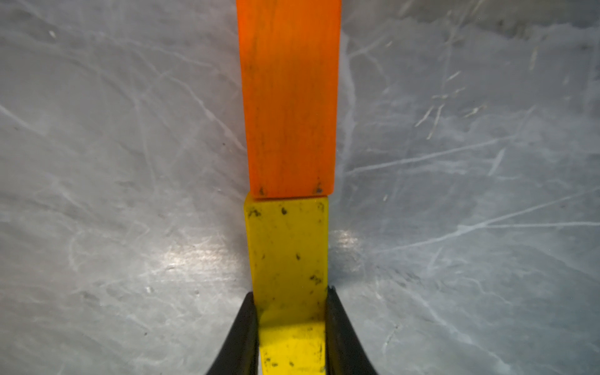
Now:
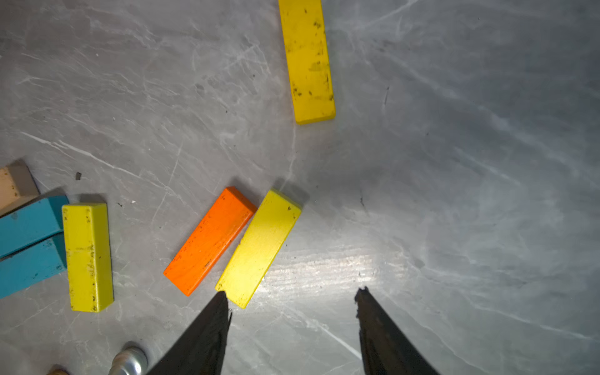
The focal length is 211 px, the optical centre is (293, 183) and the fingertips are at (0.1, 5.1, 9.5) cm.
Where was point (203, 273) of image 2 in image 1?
out of view
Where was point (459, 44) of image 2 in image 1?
[497, 290]
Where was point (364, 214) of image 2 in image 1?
out of view
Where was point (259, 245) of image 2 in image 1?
out of view
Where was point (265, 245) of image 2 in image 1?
out of view
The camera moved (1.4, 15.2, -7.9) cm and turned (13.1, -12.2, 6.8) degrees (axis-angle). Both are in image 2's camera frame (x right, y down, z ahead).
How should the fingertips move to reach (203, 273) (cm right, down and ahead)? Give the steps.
Same point in image 1: out of view, so can't triangulate
Depth: about 17.3 cm
Right of the camera: about -7.4 cm
Down from the camera: about 6.9 cm
Offset = (right, down, depth) - fingertips = (-7.4, 6.9, 17.3) - (0.1, 5.1, 9.5) = (-7.5, 1.8, 7.8) cm
Would the fingertips close on that exact spot? no
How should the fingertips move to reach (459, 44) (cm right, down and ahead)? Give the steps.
Same point in image 1: (497, 290)
Lens distortion: small
Without the rotation = (497, 290) rotated by (-13.1, 12.2, -6.8) degrees = (690, 369)
Disparity in y = 369 - 44 = 325 px
Pixels from centre = 369 - 183 = 186 px
Depth = (focal length * move down - pixels from centre * move ahead) / disparity = (211 * 15.2 - 186 * (-7.9)) / 325 = (3207.2 - (-1469.4)) / 325 = 4676.6 / 325 = 14.4 cm
Right of the camera: about 11.4 cm
Down from the camera: about -8.9 cm
Offset = (right, down, depth) - fingertips = (11.4, -8.9, 14.4) - (0.1, 5.1, 9.5) = (11.3, -14.0, 4.9) cm
Would the fingertips close on that exact spot? no
